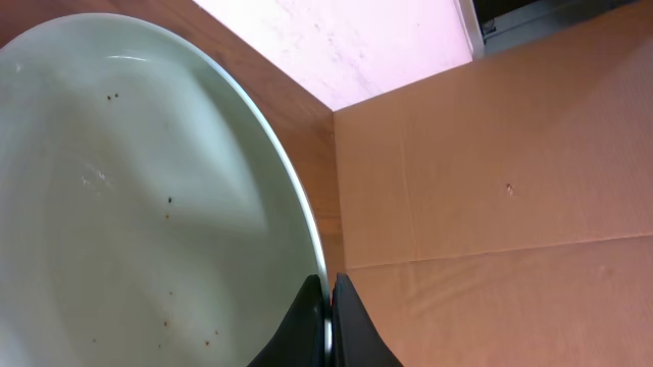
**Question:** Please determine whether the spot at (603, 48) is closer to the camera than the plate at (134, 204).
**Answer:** no

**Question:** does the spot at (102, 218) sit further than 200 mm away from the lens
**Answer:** no

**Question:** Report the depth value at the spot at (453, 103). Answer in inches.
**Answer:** The spot at (453, 103) sits about 28.0 in away.

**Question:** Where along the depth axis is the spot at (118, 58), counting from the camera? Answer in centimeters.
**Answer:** 12.4 cm, roughly.

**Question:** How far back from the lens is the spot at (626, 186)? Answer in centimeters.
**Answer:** 51.6 cm, roughly.

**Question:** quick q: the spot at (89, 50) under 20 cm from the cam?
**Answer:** yes

